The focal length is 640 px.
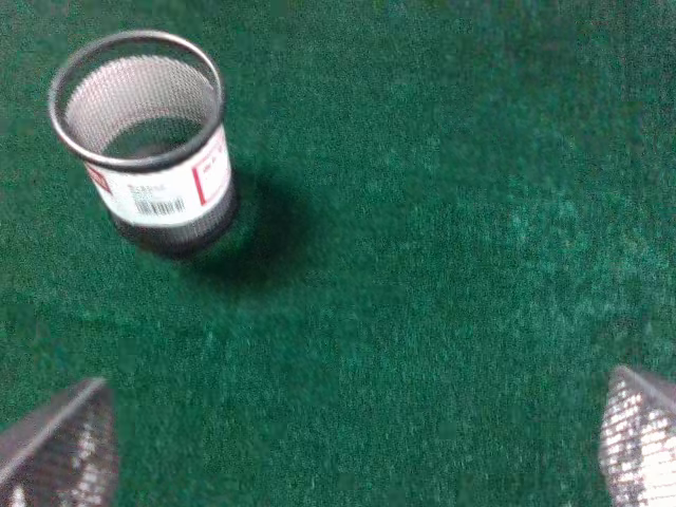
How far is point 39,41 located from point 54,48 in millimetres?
13

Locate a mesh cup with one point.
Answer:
(149, 143)

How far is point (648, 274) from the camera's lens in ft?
1.355

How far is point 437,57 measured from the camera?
488 millimetres

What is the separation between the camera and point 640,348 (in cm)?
39.0

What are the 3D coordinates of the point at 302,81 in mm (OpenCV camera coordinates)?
(-27, -126, 470)

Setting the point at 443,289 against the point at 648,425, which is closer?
the point at 648,425

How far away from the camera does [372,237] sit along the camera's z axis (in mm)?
415

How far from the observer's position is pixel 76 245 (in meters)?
0.401

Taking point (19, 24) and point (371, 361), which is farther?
point (19, 24)

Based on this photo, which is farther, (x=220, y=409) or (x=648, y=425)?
(x=220, y=409)

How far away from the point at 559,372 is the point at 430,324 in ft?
0.259

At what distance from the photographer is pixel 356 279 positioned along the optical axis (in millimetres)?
401

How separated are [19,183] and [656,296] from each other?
0.410 m

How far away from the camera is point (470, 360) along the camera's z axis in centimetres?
38.0

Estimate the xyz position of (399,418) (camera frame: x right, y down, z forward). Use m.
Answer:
(0.033, 0.092, 0.362)

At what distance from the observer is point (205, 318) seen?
38.3cm

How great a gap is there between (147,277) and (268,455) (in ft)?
0.430
